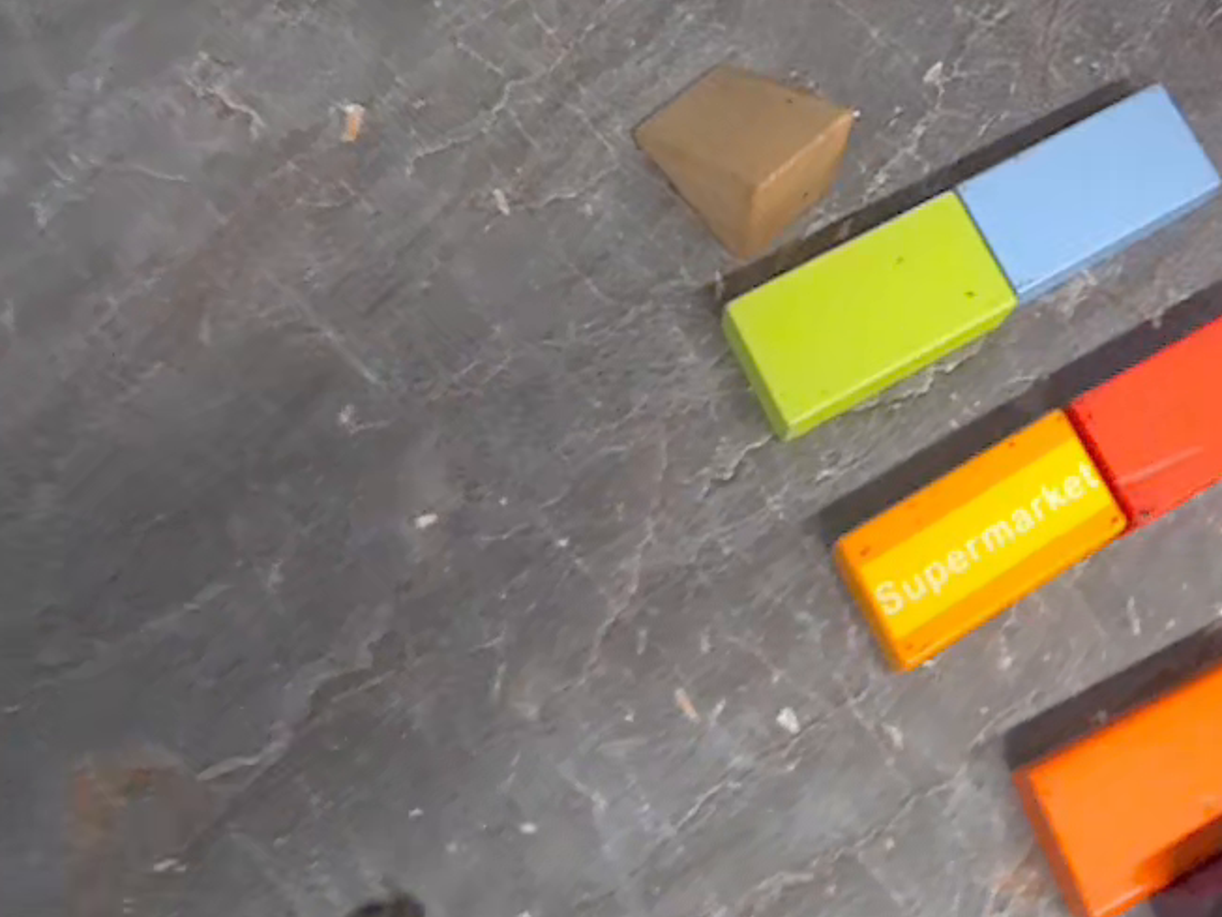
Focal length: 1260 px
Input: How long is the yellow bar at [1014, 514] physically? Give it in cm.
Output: 5.8 cm
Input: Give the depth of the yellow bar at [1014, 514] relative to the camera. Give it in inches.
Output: 10.6 in
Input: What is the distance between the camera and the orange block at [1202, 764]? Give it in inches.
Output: 10.1 in
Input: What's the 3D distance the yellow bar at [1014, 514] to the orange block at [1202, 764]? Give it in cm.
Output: 5.9 cm
